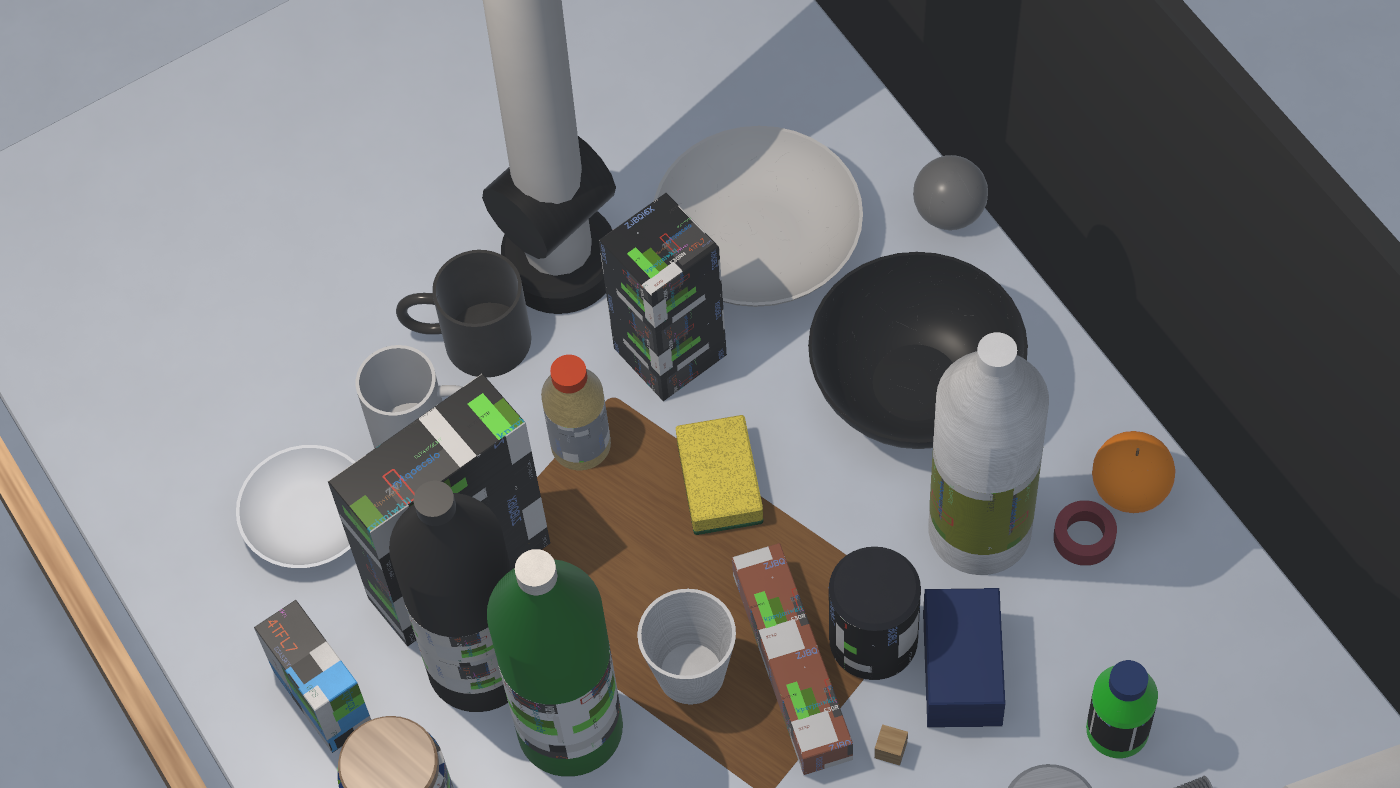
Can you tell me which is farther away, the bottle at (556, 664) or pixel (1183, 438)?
Pixel (1183, 438).
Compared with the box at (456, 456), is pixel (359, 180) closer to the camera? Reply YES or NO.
NO.
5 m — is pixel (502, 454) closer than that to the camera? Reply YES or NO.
YES.
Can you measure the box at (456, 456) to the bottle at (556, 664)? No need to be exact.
~0.2 m.
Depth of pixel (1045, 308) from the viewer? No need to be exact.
~2.6 m.
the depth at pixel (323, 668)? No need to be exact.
~2.3 m.
